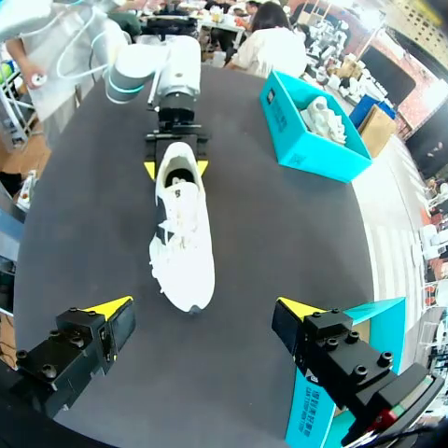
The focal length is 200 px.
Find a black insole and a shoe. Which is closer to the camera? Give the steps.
Black insole: pixel (180, 173), depth: about 37.6 cm
Shoe: pixel (180, 251), depth: about 29.6 cm
Depths: 29.6 < 37.6
Closer to the camera: shoe
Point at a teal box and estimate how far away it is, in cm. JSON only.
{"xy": [301, 149], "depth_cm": 43.0}
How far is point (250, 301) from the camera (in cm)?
36.5
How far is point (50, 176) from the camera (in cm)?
37.2
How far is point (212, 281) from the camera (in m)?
0.313
